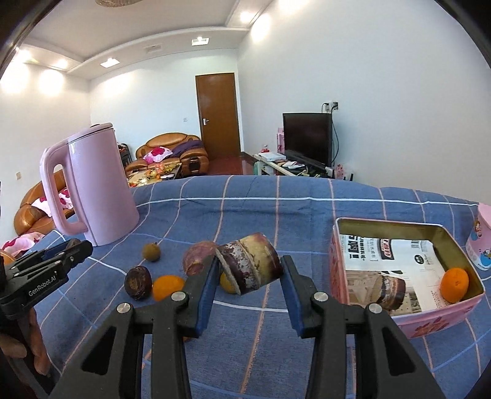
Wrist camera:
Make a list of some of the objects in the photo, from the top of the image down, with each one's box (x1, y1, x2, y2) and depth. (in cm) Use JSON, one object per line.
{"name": "brown wooden door", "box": [196, 73, 240, 160], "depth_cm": 361.5}
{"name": "black television", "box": [283, 113, 332, 169], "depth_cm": 157.1}
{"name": "brown leather sofa", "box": [125, 132, 209, 177], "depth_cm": 306.4}
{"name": "dark brown dried fruit", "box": [182, 241, 218, 276], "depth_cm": 18.8}
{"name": "small green fruit", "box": [142, 243, 161, 262], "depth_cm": 23.5}
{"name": "dark brown dried fruit", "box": [125, 266, 152, 300], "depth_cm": 17.9}
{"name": "orange fruit", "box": [220, 273, 237, 294], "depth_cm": 19.0}
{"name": "orange fruit", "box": [152, 275, 185, 301], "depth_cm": 16.9}

